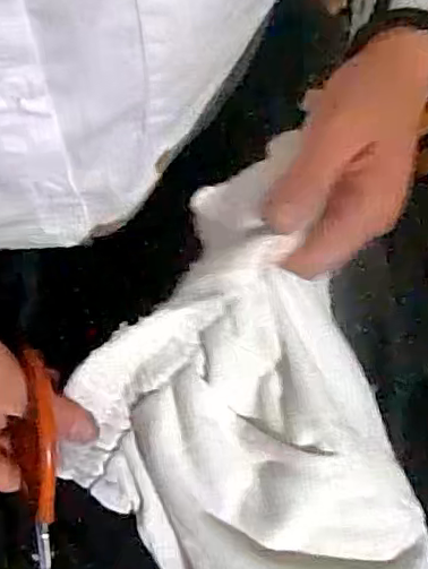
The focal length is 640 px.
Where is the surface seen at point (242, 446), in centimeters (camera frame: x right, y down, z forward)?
(1.7, 9.3, 35.6)

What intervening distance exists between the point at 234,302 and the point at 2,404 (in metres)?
0.151

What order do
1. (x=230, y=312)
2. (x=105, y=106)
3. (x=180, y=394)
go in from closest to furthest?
(x=105, y=106)
(x=230, y=312)
(x=180, y=394)

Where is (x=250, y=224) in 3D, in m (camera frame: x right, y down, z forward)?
(0.018, -0.028, 0.307)

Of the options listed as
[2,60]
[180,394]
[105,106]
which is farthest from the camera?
[180,394]

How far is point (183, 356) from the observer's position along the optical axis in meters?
0.350

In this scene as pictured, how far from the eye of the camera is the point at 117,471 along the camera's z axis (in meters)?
0.378

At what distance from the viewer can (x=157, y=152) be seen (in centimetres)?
36.0

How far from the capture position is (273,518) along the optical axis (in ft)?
1.134

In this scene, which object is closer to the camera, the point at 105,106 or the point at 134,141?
the point at 105,106

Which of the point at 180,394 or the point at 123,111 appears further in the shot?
the point at 180,394

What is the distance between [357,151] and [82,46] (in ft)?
0.426

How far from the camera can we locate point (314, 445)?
0.335 m

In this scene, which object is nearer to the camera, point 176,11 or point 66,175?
point 176,11

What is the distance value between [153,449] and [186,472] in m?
0.024

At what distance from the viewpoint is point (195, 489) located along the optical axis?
0.353 m

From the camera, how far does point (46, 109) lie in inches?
11.21

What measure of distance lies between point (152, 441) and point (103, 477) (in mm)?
43

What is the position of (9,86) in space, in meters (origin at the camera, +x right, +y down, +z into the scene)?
(-0.082, -0.078, 0.269)

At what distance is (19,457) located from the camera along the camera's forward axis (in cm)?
36.9

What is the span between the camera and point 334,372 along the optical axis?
1.131 ft

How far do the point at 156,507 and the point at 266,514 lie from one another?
0.236 feet

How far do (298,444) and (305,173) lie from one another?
0.142 m
